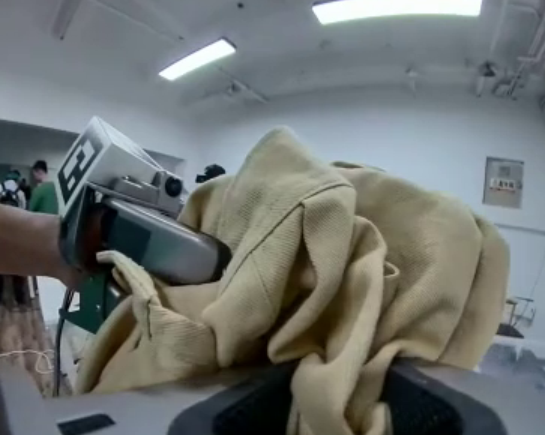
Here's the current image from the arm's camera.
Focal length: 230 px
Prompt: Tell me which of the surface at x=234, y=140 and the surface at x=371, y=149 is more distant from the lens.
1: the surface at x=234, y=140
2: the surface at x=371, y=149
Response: 1

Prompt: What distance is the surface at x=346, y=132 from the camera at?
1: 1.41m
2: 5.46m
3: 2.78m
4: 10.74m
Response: 3

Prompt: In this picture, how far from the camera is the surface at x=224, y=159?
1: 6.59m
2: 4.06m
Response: 2

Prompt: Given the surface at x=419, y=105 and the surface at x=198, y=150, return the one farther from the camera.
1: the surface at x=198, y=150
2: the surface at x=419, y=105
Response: 1

